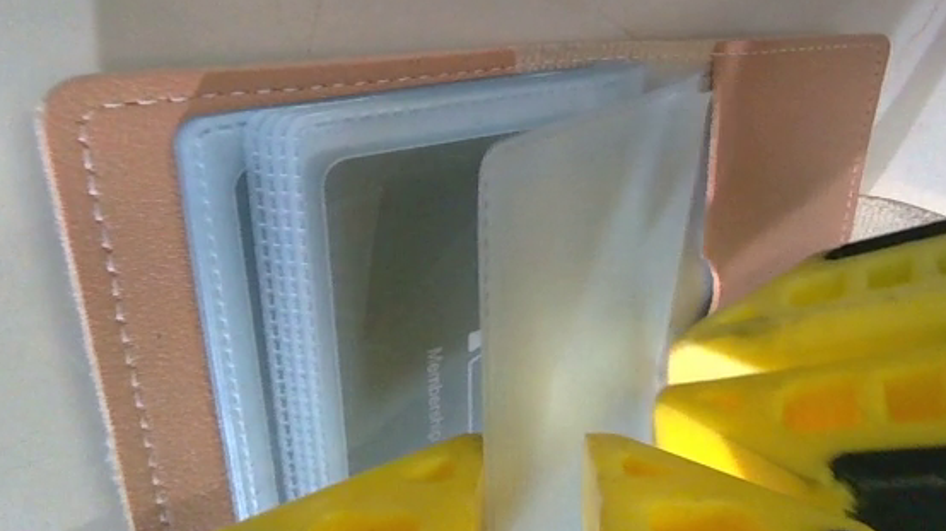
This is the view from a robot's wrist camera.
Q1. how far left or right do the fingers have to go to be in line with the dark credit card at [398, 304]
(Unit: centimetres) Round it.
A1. left by 2 cm

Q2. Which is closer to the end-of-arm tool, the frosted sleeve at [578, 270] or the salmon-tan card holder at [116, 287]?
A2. the frosted sleeve

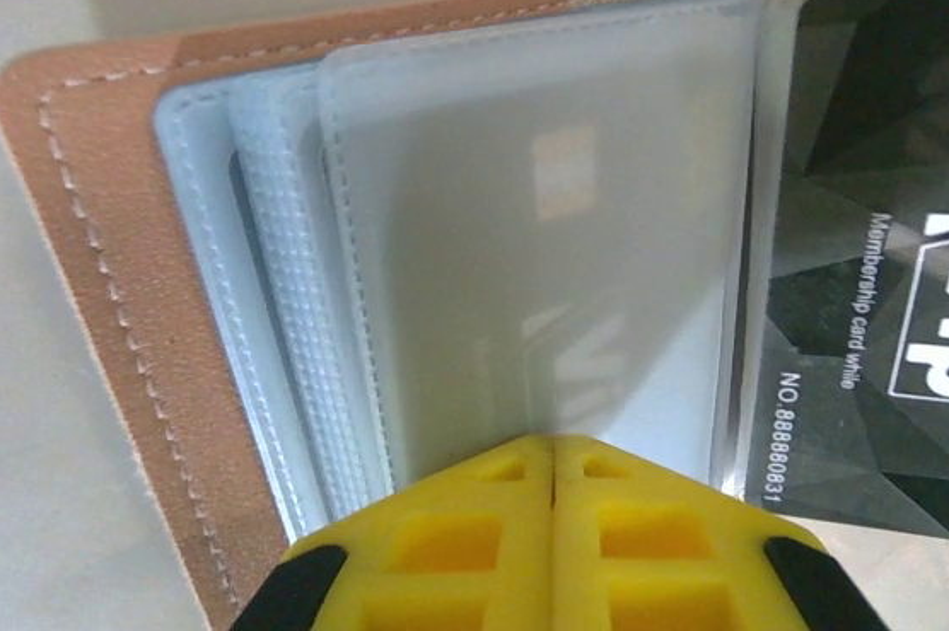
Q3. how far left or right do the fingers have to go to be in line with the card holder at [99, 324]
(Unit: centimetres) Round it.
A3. left by 4 cm

